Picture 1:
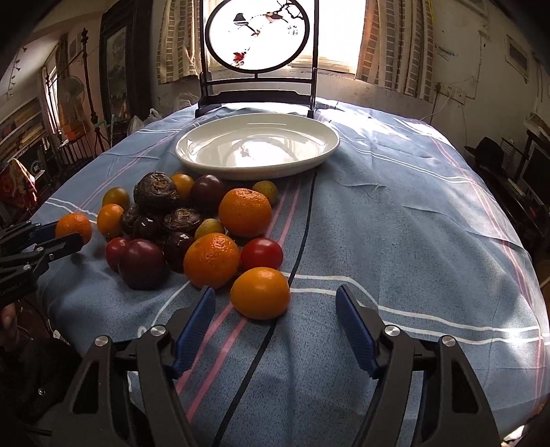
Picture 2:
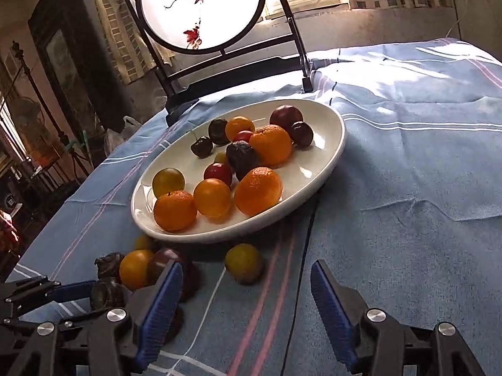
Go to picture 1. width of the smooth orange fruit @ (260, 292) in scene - 0.04 m
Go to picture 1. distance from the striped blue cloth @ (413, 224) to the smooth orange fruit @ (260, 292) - 0.18 m
